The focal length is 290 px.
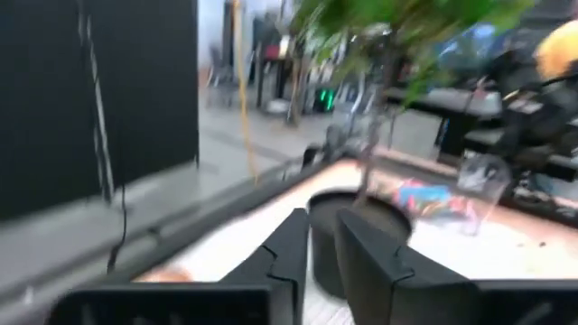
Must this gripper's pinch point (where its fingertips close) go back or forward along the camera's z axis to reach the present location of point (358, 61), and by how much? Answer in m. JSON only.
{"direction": "forward", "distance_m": 0.172}

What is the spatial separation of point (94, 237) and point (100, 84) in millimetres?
913

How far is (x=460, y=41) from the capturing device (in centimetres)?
23.6

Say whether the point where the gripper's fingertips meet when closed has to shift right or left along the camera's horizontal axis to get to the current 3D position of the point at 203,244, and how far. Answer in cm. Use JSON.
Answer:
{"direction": "left", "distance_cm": 12.8}

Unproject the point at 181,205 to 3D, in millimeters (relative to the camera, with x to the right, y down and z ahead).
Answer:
(-773, 280, 2041)

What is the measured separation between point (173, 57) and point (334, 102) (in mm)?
2721

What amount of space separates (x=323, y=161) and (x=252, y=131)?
317.3 cm

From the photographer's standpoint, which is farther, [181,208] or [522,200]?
[181,208]

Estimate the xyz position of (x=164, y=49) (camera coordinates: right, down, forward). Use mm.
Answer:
(-898, -824, 2058)

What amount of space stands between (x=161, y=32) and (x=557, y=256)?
229.2cm

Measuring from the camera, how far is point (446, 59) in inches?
9.79

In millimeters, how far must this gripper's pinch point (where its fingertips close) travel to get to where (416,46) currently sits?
204

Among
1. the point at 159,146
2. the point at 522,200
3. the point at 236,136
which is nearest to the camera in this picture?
the point at 522,200

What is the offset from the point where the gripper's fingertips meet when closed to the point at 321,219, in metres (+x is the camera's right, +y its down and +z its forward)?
(0.024, 0.043, 0.224)

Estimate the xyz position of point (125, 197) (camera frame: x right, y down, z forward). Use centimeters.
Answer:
(-117.7, 22.7, 206.5)

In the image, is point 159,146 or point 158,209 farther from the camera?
point 159,146

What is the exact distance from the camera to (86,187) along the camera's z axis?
1853 mm

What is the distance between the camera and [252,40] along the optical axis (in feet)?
14.065

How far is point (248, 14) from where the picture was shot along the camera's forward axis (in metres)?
4.197

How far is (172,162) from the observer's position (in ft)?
7.892

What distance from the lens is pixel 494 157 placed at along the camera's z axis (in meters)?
0.615

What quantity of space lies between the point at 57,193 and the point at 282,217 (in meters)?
1.864

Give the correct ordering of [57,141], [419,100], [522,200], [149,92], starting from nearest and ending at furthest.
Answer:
1. [522,200]
2. [419,100]
3. [57,141]
4. [149,92]

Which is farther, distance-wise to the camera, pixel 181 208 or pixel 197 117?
pixel 197 117

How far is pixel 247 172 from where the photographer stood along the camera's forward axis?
104.53 inches

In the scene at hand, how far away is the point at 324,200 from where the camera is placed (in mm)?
372

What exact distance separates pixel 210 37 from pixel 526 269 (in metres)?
4.852
